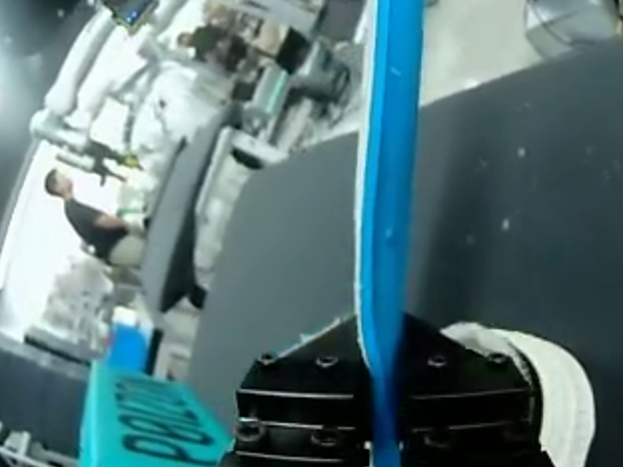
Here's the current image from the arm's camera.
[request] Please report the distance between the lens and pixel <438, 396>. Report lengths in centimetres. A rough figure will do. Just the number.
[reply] 8
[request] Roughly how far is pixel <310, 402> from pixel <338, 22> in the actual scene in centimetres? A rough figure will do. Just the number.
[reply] 198
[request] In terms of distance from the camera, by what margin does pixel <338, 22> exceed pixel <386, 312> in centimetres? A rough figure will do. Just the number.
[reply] 170
